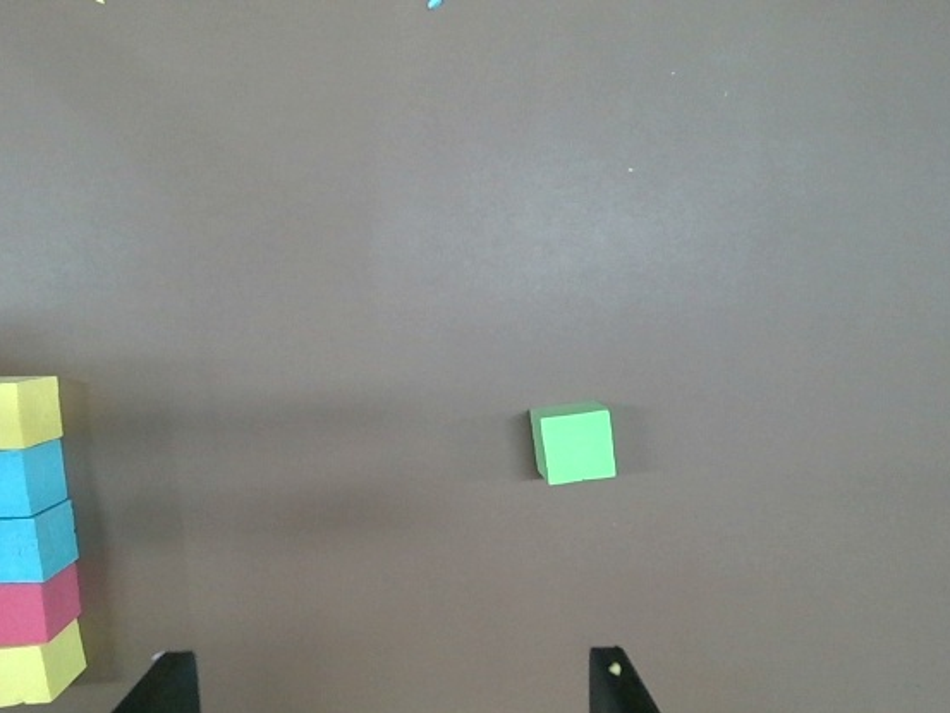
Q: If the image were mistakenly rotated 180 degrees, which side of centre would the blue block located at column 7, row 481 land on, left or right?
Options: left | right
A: right
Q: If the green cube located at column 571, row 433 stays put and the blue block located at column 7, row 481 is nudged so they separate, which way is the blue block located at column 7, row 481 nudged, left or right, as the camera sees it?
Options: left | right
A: left
